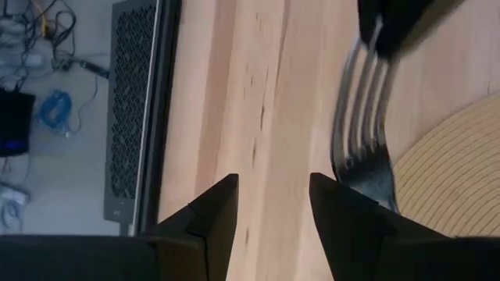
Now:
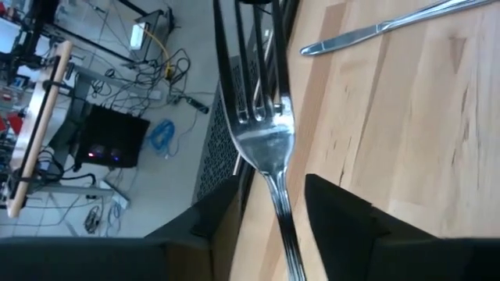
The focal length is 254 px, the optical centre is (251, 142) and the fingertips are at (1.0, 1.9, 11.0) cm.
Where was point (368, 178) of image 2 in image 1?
[289, 111]
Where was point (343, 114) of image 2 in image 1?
[257, 46]
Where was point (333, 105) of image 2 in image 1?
[246, 38]
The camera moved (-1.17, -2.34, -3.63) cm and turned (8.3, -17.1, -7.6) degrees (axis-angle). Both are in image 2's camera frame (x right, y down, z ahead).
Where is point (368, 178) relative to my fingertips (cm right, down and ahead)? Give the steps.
Match in image 1: (289, 111)
Lens distortion: small
Without the rotation = (289, 111) rotated by (-8.3, 17.1, 7.6) degrees = (374, 158)
Parallax in y = 158 − 178 = -20 px
Pixels from centre = 158 − 142 = 16 px
Depth = (focal length × move down − pixels from centre × move ahead) / parallax = (254 × (-2.34) − 16 × (-3.63)) / (-20) = (-594.36 − (-58.08)) / (-20) = -536.28 / (-20) = 26.8 cm
Right of the camera = (x − centre x) × depth / focal length = (368 − 251) × 26.8 / 254 = 12.3 cm
Down from the camera = (y − centre y) × depth / focal length = (178 − 142) × 26.8 / 254 = 3.8 cm
Offset = (right, down, depth) − fingertips = (12.3, 3.8, 26.8) − (1.0, 1.9, 11.0) = (11.3, 1.9, 15.8) cm
Would the fingertips close on that exact spot? no
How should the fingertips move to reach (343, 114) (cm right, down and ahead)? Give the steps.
Match in image 1: (257, 46)
Lens distortion: small
Without the rotation = (257, 46) rotated by (-8.3, 17.1, 7.6) degrees = (344, 89)
Parallax in y = 89 − 114 = -25 px
Pixels from centre = 89 − 142 = -53 px
Depth = (focal length × move down − pixels from centre × move ahead) / parallax = (254 × (-2.34) − (-53) × (-3.63)) / (-25) = (-594.36 − 192.39) / (-25) = -786.75 / (-25) = 31.5 cm
Right of the camera = (x − centre x) × depth / focal length = (343 − 251) × 31.5 / 254 = 11.4 cm
Down from the camera = (y − centre y) × depth / focal length = (114 − 142) × 31.5 / 254 = -3.5 cm
Offset = (right, down, depth) − fingertips = (11.4, -3.5, 31.5) − (1.0, 1.9, 11.0) = (10.4, -5.4, 20.5) cm
Would the fingertips close on that exact spot? no
